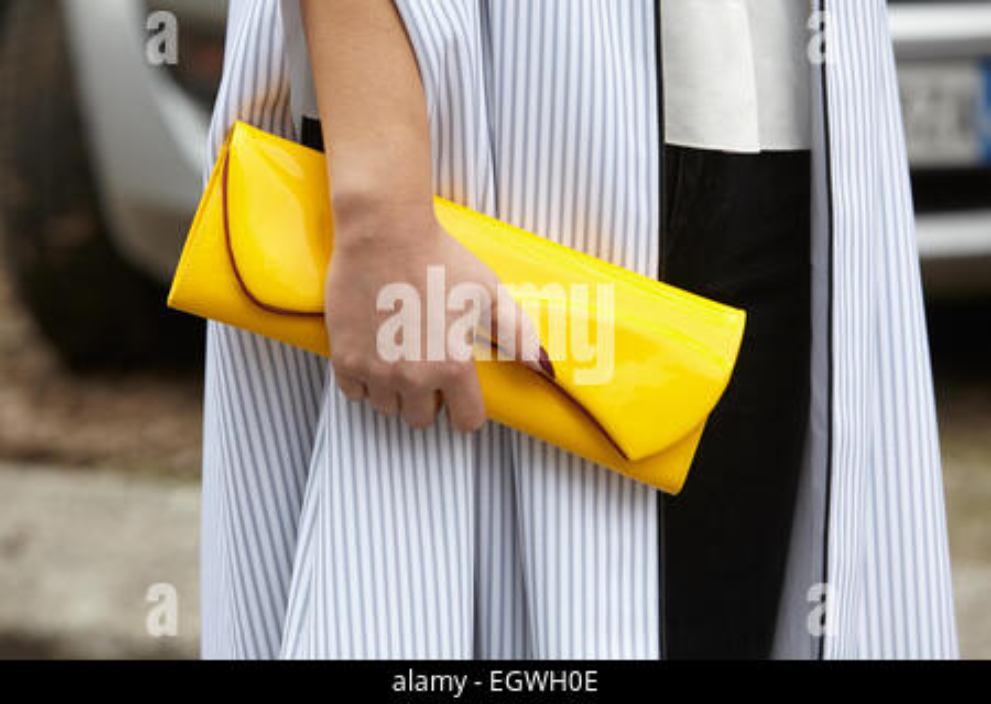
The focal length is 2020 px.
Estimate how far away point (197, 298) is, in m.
1.092
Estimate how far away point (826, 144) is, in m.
1.134
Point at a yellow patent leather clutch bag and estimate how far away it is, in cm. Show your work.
Position in the image: (549, 278)
Edges: (201, 212), (716, 401)
Size in the image = √((716 − 201)² + (401 − 212)²) = 549 px
Real size ≈ 29.5 cm
Depth = focal length × real size / size in the image = 2020 × 29.5 / 549 = 108.5 cm
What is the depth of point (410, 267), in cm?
103.1
